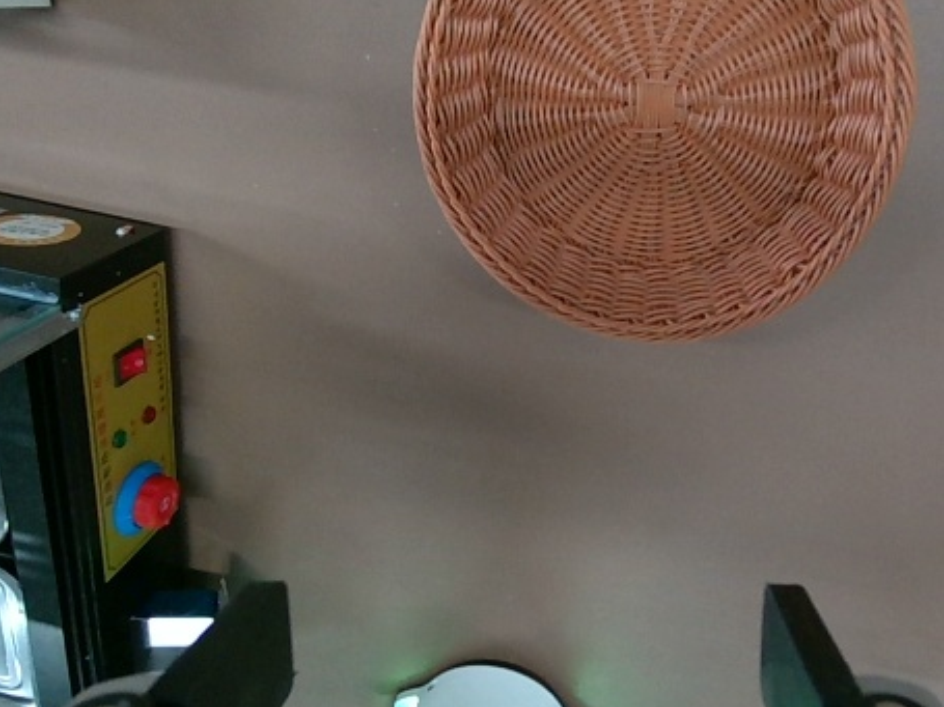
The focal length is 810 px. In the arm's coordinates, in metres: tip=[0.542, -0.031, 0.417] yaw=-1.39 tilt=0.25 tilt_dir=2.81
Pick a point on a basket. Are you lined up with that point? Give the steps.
Basket: pixel (664, 81)
Spot straight below the gripper: (646, 189)
Offset right in the picture ≈ 0.011 m
Offset up in the picture ≈ 0.069 m
Picture right, in the arm's axes = (cos(yaw), sin(yaw)) = (cos(-1.39), sin(-1.39)) = (0.180, -0.984)
Picture up, in the arm's axes = (-sin(yaw), cos(yaw)) = (0.984, 0.180)
Move = offset right × picture right + offset up × picture up = 0.011 × (0.180, -0.984) + 0.069 × (0.984, 0.180) = (0.070, 0.002) m
Target = tip + move = (0.542, -0.031) + (0.070, 0.002) = (0.612, -0.029) m
Distance to move = √(0.070² + 0.002²) = 0.070 m
Lined up (within 0.02 m)? 0.070 ≥ 0.02, so no
